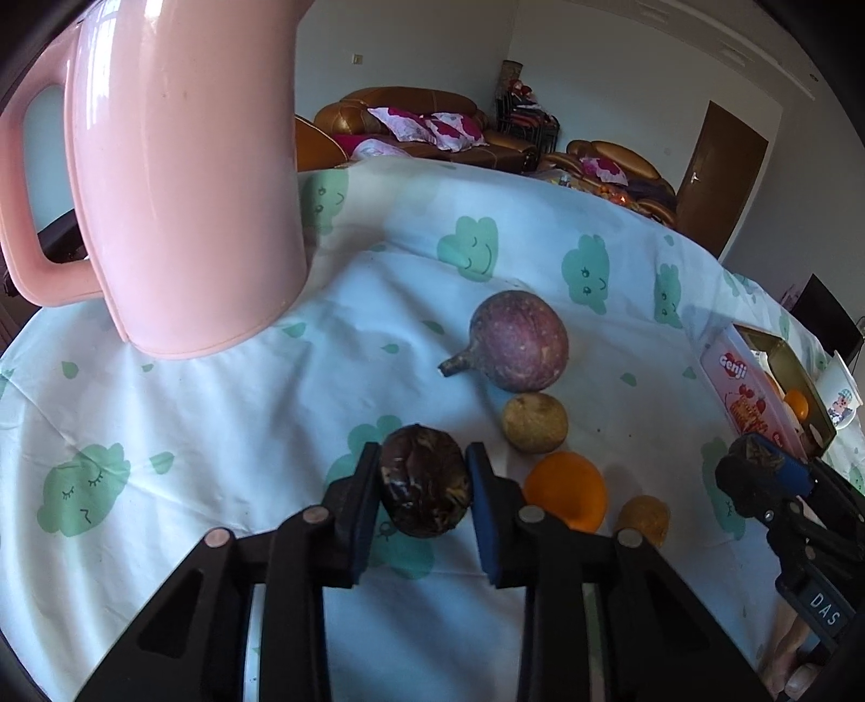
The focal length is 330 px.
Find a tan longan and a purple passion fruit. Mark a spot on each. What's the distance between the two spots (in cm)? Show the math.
Tan longan: pixel (534, 422), depth ≈ 12.7 cm
Purple passion fruit: pixel (518, 339), depth ≈ 13.1 cm
Gap across the image ≈ 3.4 cm
Depth gap = 13.1 − 12.7 = 0.4 cm
Total distance = √(gap across the image² + depth gap²) = √(3.4² + 0.4²) = 3.4 cm
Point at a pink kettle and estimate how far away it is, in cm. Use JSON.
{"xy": [179, 173], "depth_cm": 8.9}
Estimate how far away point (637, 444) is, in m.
0.15
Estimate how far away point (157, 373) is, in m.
0.14
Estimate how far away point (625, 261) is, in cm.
22.6
